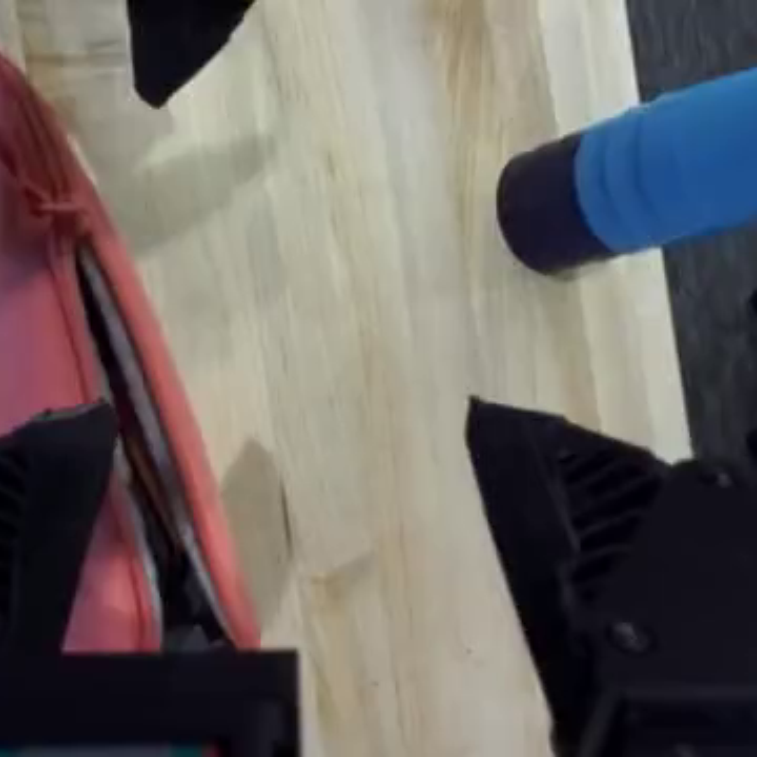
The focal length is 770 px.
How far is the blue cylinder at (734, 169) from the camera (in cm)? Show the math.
Physical span ≈ 6.6 cm
Opposite edges: (710, 81), (749, 221)
Span in pixels = √((749 - 710)² + (221 - 81)²) = 145 px
Depth = focal length · physical span / span in pixels = 770 · 6.6 / 145 = 35.0 cm
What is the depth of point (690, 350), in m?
1.969
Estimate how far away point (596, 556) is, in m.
0.127
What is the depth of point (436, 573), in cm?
40.7
